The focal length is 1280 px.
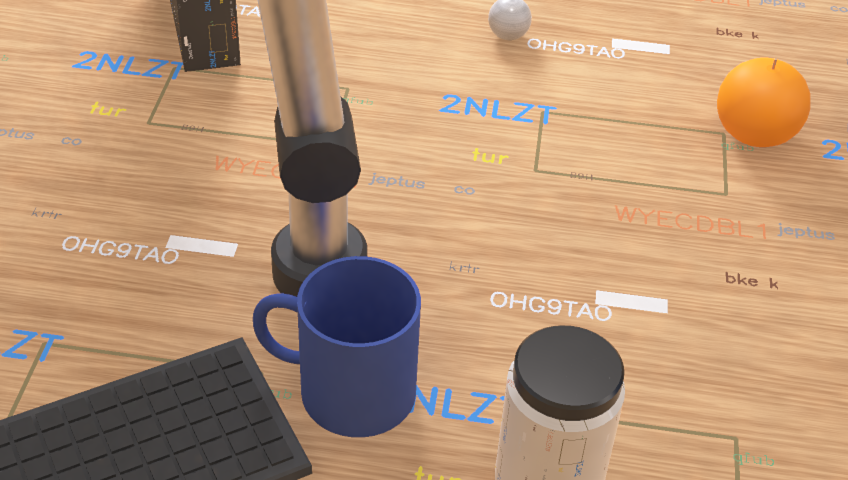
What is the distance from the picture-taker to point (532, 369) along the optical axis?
2.632ft

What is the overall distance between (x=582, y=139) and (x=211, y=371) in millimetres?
422

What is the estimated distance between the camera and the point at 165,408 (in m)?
0.907

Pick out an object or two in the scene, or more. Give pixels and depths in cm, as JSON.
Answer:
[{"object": "jar", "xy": [560, 407], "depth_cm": 78.4}]

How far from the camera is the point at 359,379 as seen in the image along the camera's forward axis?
871mm

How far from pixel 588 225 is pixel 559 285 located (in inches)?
3.04

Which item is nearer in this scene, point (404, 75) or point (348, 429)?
point (348, 429)

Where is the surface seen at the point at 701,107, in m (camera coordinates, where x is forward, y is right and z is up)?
(1.206, 0.261, 0.125)

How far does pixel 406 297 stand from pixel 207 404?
16.2 centimetres

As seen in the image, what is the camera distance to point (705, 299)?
40.45 inches

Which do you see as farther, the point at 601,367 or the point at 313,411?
the point at 313,411

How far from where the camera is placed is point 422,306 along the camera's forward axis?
3.314ft

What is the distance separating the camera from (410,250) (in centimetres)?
105.4

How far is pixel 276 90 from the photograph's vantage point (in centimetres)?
88.5

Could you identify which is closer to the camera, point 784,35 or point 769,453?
point 769,453

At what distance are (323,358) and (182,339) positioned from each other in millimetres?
160

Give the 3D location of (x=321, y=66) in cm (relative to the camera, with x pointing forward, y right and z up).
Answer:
(86.2, -6.9, 11.7)

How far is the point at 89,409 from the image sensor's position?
2.977 feet
